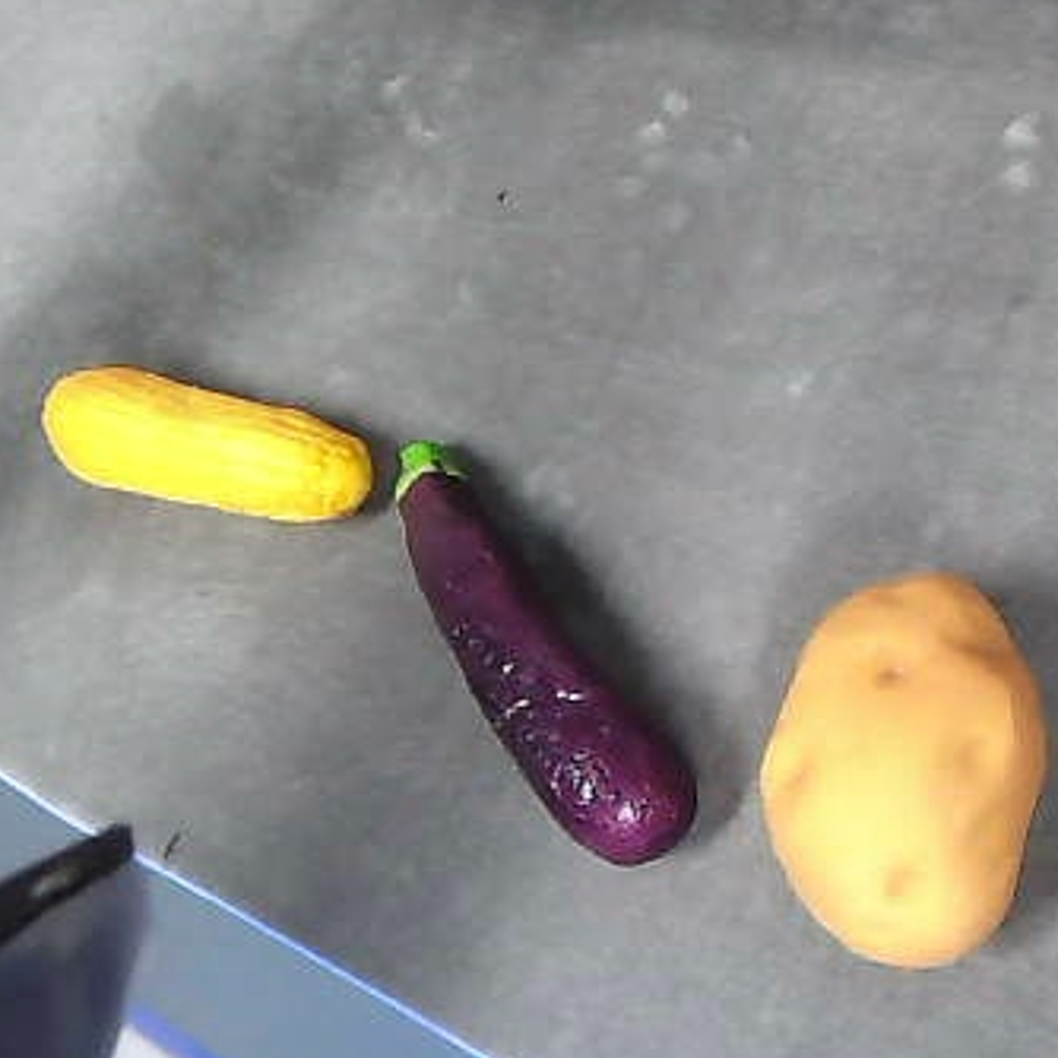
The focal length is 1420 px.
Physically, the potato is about 3.6 inches in length.
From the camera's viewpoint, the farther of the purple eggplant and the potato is the purple eggplant.
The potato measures 2.5 inches across.
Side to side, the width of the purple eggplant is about 1.2 inches.
